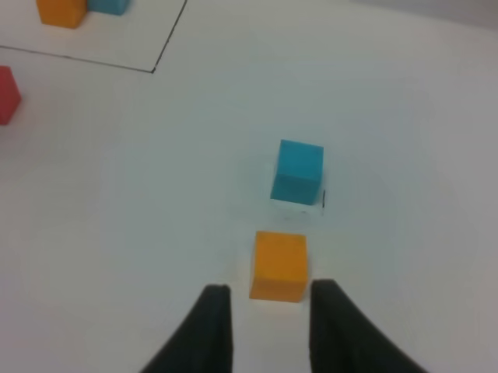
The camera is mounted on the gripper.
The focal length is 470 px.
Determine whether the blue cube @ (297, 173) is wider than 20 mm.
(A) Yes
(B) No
A

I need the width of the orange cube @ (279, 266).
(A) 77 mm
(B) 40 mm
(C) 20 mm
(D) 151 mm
B

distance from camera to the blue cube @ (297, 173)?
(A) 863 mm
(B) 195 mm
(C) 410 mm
C

